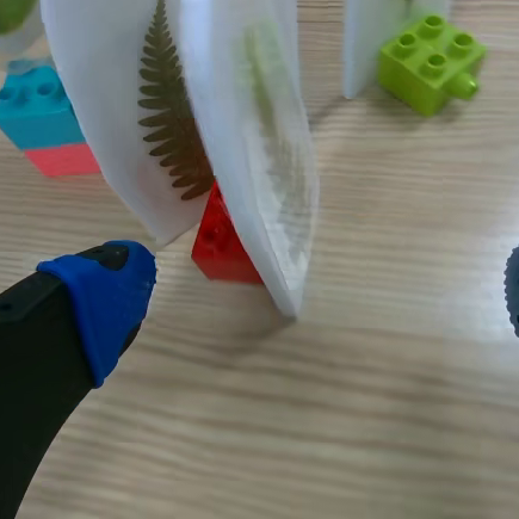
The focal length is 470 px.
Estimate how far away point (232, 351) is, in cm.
16.8
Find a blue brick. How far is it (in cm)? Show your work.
Pixel: (34, 113)
Opposite edges: (25, 75), (43, 147)
Apparent size = sqrt((43 - 25)^2 + (147 - 75)^2) = 74 px
Physical size: about 2.8 cm
Depth = focal length * physical size / apparent size = 470 * 2.8 / 74 = 17.8 cm
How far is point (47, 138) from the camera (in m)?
0.188
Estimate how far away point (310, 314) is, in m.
0.170
